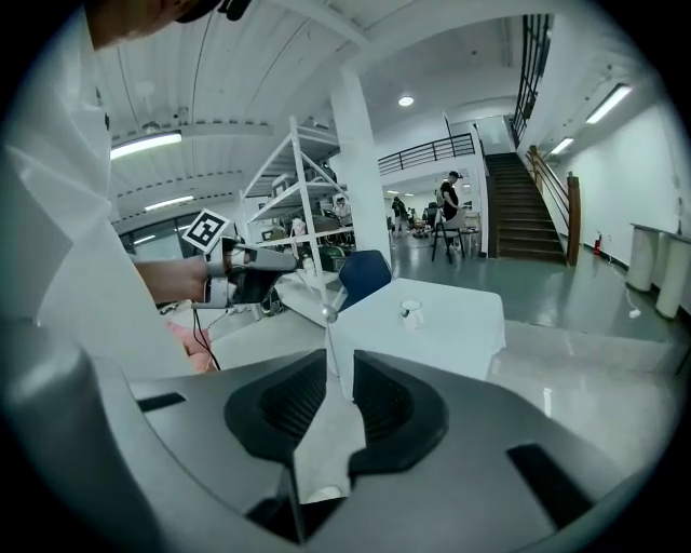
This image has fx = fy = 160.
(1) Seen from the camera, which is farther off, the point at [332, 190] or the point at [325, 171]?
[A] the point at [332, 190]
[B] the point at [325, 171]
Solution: A
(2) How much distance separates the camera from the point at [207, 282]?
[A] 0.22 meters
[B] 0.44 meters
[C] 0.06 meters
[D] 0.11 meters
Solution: A
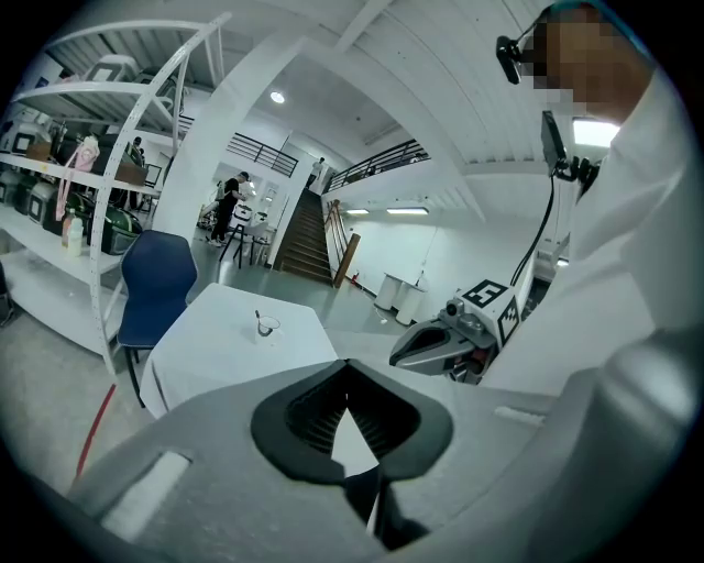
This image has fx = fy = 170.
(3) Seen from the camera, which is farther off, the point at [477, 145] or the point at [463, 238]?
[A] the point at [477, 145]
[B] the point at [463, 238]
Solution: B
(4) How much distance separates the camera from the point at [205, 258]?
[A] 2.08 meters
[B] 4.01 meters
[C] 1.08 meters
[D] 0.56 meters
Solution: A
